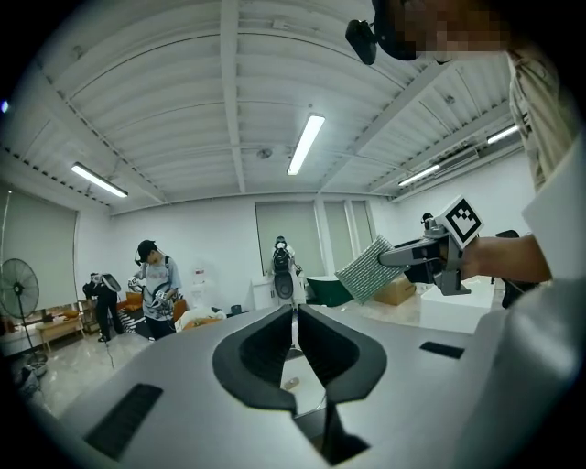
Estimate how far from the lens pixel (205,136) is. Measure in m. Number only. 1.433
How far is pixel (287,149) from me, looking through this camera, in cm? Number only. 174.2
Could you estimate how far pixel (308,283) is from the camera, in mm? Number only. 3029
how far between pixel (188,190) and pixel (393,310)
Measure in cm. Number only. 473.3
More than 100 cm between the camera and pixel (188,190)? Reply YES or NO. YES
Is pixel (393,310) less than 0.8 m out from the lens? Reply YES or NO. NO
